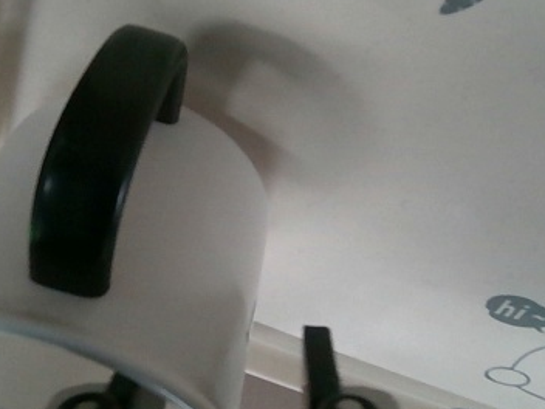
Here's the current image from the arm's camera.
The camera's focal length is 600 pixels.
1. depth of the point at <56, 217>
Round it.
~4 inches
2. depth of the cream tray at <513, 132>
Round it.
~7 inches
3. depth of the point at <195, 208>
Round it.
~6 inches
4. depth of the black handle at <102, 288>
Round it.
~5 inches
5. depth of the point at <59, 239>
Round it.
~4 inches
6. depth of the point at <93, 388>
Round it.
~5 inches
